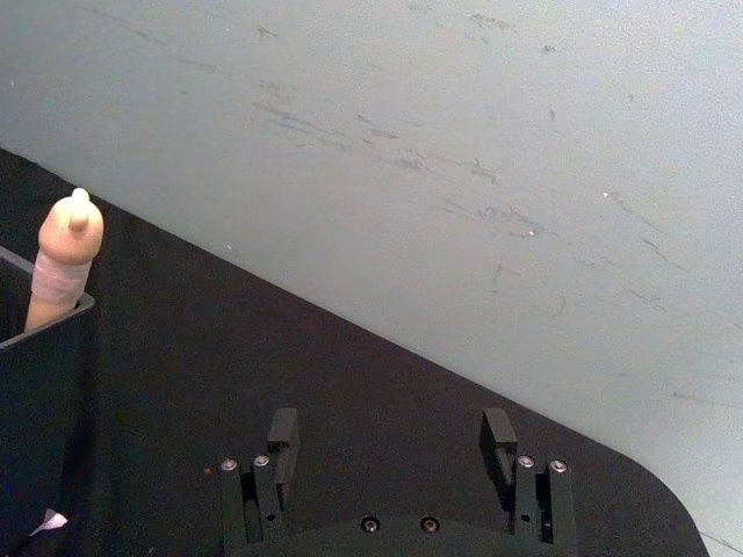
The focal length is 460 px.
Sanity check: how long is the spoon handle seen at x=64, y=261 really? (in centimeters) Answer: 4.6 centimeters.
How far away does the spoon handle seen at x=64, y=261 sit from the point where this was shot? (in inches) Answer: 5.8 inches.
